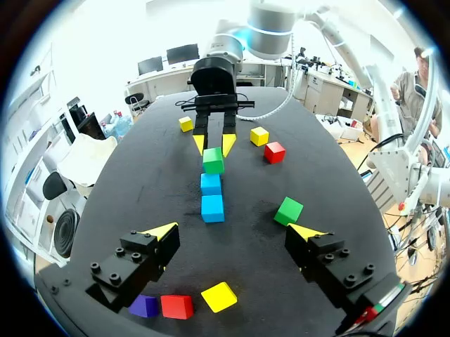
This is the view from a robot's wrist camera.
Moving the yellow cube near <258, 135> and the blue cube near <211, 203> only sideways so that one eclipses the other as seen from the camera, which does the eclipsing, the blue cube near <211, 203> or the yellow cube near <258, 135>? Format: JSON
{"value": "the blue cube"}

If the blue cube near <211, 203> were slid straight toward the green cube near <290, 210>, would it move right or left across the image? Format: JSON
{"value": "right"}

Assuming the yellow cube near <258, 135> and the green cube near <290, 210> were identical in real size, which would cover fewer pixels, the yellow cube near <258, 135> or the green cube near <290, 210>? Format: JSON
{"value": "the yellow cube"}

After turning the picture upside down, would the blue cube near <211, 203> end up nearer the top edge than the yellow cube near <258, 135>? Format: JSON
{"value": "yes"}

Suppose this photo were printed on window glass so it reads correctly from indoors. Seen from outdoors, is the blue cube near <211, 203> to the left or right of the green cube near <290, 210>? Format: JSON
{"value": "right"}

